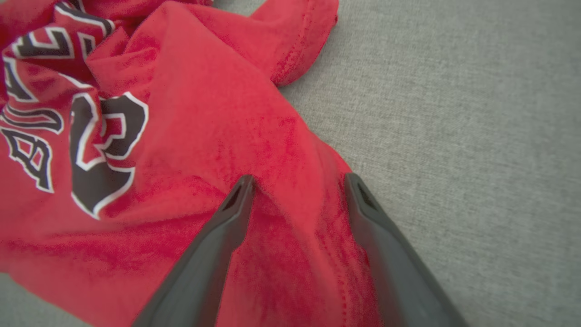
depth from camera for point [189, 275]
6.0cm
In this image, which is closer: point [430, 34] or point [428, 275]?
Point [428, 275]
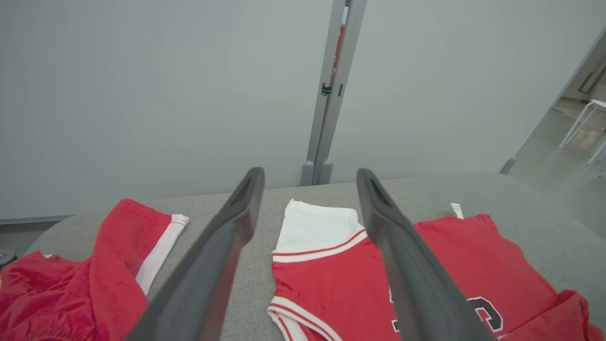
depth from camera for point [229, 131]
64.6cm
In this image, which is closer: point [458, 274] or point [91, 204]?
Point [458, 274]
